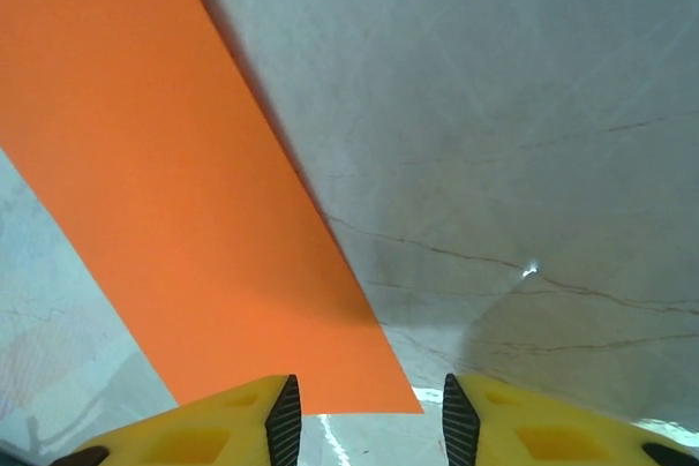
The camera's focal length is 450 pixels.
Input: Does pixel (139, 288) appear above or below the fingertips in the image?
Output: above
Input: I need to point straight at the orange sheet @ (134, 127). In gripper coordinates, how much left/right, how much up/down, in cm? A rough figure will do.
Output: 6 to the left, 4 up
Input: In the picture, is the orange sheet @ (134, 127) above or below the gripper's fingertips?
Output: above
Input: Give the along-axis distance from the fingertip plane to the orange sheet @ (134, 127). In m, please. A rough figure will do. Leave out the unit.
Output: 0.04
